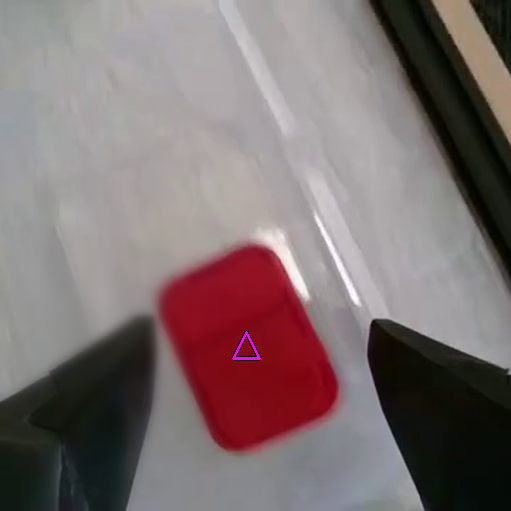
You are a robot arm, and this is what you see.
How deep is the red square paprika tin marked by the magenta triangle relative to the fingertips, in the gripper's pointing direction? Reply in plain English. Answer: About 0.04 m along the axis.
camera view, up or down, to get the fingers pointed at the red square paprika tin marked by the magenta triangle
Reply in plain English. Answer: Direction: down.
